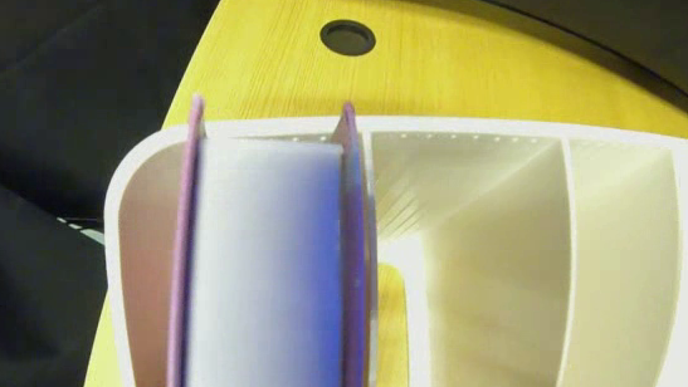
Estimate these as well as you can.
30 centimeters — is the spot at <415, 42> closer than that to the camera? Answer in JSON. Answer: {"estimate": false}
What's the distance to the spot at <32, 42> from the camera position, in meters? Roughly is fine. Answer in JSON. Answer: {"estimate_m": 0.28}
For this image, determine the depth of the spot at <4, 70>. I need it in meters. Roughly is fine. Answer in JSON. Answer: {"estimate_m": 0.28}
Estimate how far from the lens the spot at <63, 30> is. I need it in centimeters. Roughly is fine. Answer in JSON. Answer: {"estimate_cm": 30}
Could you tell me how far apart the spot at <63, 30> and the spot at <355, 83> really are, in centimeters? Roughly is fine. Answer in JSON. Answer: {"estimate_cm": 30}
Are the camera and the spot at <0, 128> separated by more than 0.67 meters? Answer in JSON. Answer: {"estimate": false}
